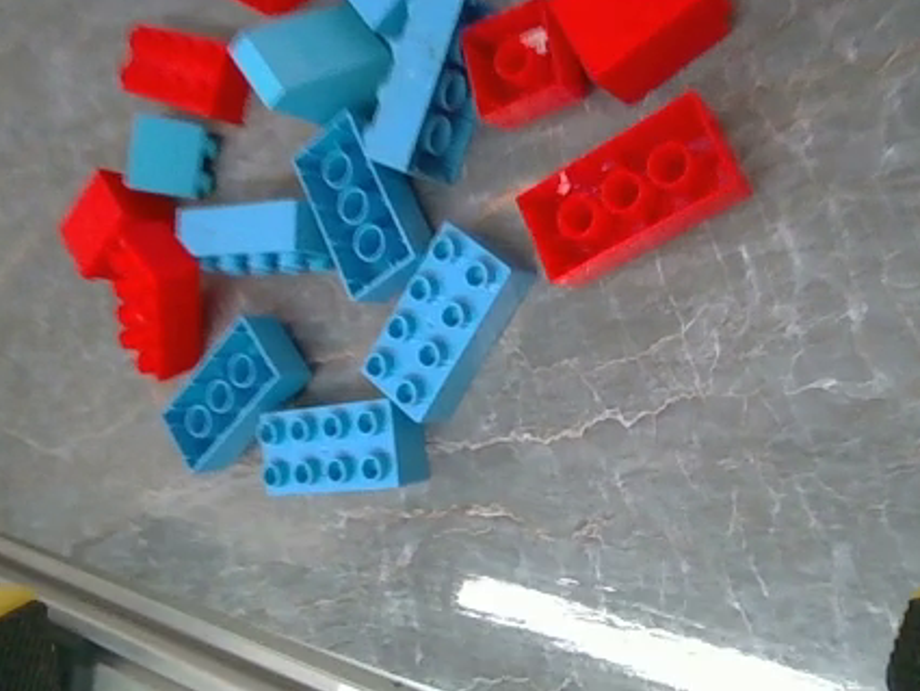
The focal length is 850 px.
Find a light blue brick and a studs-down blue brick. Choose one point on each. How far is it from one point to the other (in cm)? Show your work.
Light blue brick: pixel (312, 63), depth ≈ 30.2 cm
Studs-down blue brick: pixel (254, 369), depth ≈ 32.9 cm
Difference across the image ≈ 11.4 cm
Depth difference = 32.9 - 30.2 = 2.7 cm
Straight-line distance = sqrt(difference across the image^2 + depth difference^2) = sqrt(11.4^2 + 2.7^2) = 11.7 cm
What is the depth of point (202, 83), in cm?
35.6
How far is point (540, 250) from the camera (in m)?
0.266
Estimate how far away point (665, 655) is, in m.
0.262
